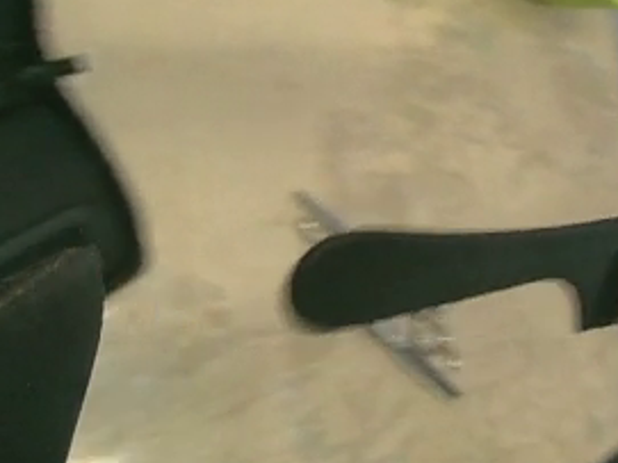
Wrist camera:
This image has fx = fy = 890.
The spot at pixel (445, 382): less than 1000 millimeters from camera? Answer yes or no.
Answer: Yes
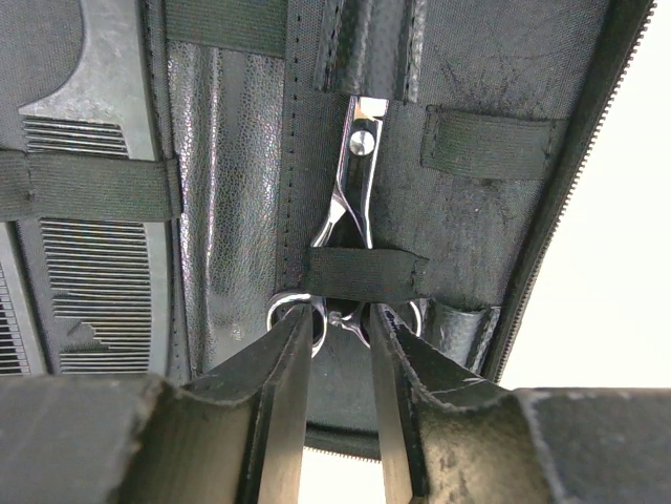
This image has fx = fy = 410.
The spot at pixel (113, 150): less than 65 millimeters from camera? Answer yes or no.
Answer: No
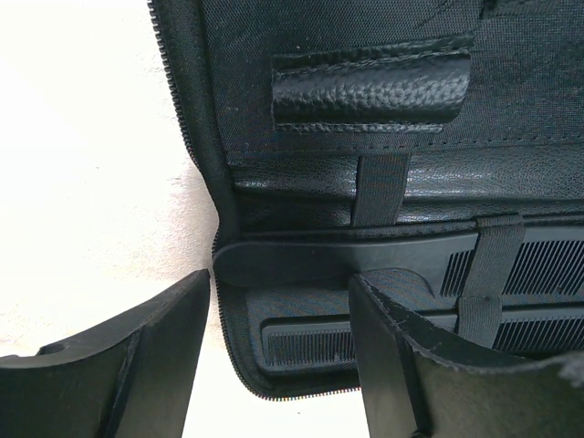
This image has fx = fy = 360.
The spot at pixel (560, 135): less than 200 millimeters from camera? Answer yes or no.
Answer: Yes
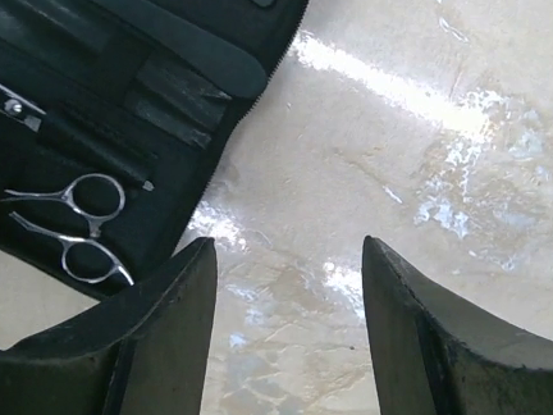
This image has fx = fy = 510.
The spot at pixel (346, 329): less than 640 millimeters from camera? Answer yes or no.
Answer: Yes
